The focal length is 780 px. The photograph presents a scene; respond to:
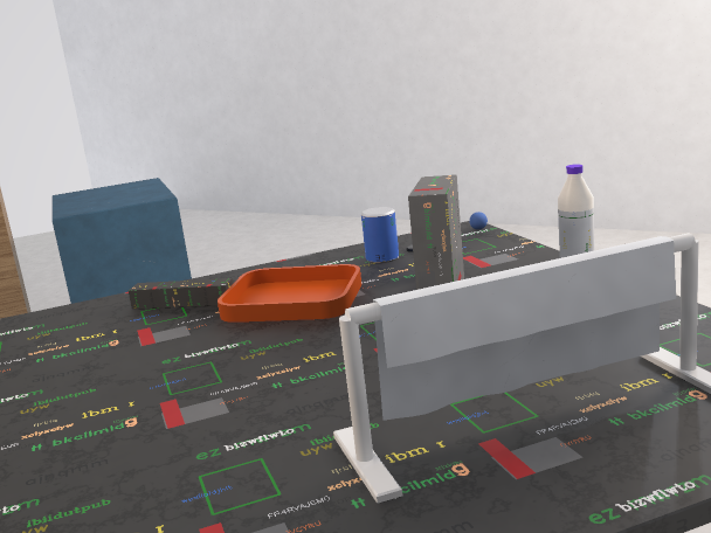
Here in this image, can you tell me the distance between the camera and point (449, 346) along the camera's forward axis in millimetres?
909

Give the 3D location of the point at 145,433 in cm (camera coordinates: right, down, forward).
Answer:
(-28.8, 22.9, 107.2)

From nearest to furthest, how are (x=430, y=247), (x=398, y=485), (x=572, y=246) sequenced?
(x=398, y=485)
(x=430, y=247)
(x=572, y=246)

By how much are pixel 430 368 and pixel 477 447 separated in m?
0.110

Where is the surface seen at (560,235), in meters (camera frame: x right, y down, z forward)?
(0.395, -0.060, 1.509)

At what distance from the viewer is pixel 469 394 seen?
3.213ft

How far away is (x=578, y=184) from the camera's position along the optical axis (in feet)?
4.817

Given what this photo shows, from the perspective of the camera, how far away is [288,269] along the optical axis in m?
1.631

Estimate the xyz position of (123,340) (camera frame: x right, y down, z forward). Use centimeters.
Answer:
(-42.3, 13.5, 142.3)

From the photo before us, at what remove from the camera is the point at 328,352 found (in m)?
1.269

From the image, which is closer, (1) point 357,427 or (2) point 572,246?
(1) point 357,427

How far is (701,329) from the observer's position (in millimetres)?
1198

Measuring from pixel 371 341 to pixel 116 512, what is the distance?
521mm

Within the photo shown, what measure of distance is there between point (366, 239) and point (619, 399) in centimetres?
78.6

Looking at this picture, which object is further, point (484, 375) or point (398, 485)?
point (484, 375)

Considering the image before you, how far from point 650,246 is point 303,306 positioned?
648mm

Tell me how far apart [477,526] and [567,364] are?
0.965ft

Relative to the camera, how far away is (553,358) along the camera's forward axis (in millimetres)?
1003

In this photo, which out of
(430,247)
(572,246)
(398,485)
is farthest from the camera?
(572,246)

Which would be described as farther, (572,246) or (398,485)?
(572,246)

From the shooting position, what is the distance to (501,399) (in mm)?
1054

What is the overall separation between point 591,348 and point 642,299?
3.57 inches

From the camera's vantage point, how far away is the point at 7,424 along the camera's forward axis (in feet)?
3.750
